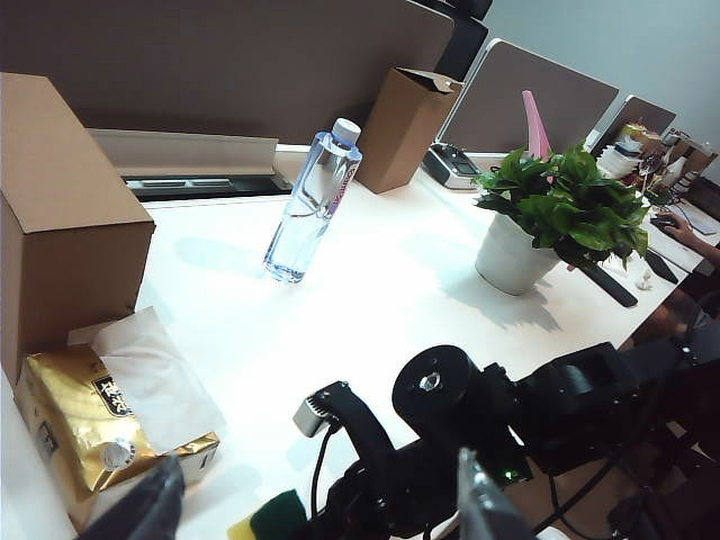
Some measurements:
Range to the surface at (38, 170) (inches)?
about 15.3 in

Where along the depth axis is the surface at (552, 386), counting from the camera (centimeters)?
about 35.8 cm

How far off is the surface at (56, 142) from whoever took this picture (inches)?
about 16.8 in

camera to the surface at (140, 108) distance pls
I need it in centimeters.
about 75.1 cm

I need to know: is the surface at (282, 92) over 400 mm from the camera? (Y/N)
Y

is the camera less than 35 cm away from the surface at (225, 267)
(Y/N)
N

